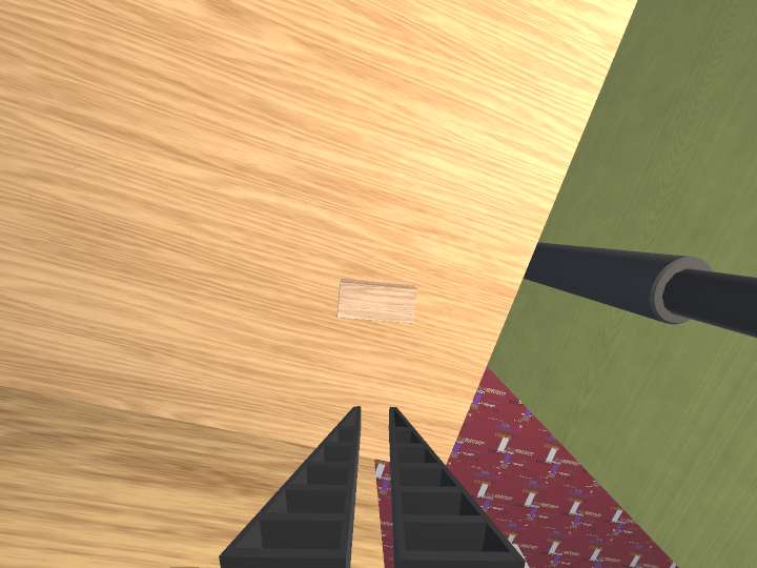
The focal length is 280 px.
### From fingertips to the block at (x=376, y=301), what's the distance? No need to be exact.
18 cm

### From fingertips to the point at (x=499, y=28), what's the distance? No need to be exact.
39 cm

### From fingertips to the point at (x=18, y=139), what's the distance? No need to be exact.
43 cm

